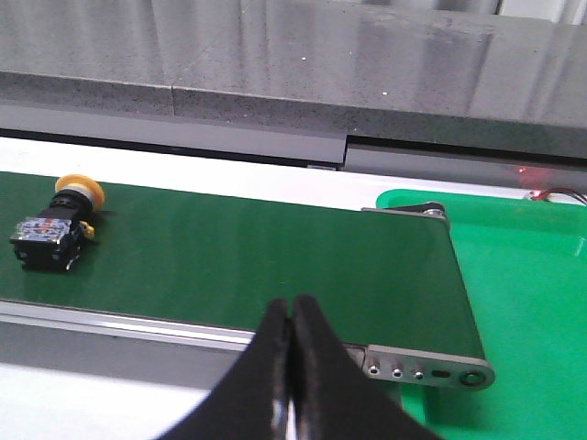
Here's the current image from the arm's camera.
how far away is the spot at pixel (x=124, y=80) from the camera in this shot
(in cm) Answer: 56.3 cm.
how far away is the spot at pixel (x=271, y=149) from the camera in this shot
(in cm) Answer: 59.8 cm.
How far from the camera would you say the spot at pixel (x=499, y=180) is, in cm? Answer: 58.8 cm.
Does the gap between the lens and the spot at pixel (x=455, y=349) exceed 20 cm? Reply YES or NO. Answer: YES.
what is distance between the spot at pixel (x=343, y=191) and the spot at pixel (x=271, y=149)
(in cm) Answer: 11.3 cm.
